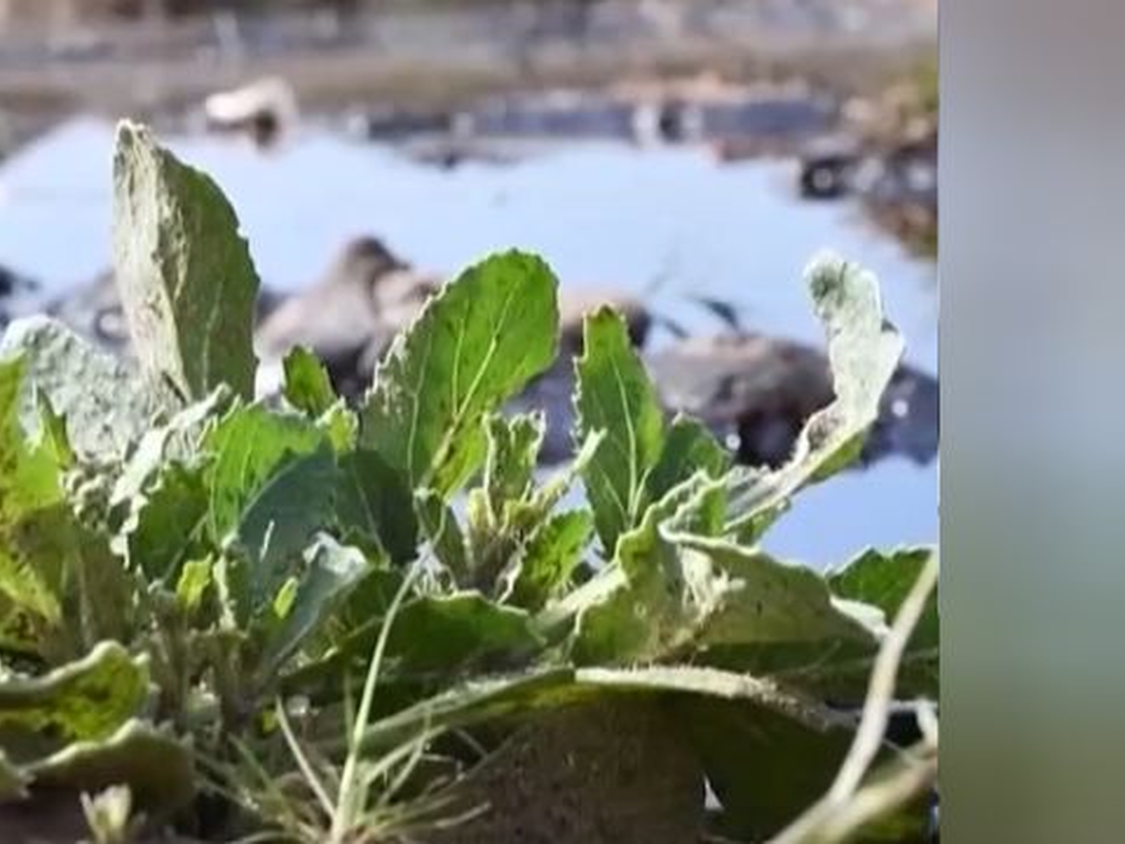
Q1. How far away from the viewer does the rock near x=783, y=397 sit? No need to be exact. Reply in plain English.
A1. The depth is 2.2 m.

